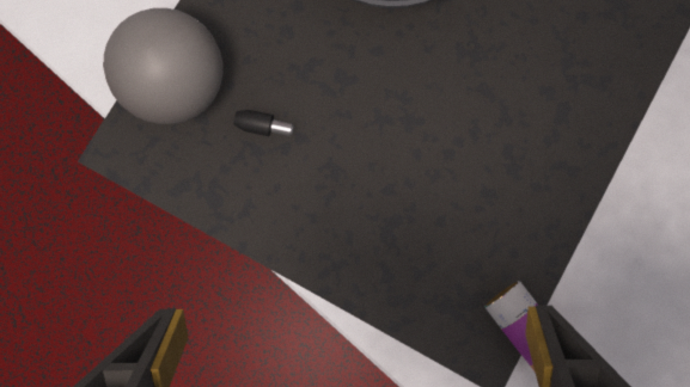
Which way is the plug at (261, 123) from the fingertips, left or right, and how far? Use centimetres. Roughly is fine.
7 centimetres left.
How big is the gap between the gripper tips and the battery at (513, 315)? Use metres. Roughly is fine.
0.26 metres.
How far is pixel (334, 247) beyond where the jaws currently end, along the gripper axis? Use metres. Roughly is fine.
0.24 metres.
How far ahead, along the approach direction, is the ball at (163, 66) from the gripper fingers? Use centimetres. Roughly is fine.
24 centimetres.
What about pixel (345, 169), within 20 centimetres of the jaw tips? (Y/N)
N.
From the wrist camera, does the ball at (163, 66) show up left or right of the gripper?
Left.
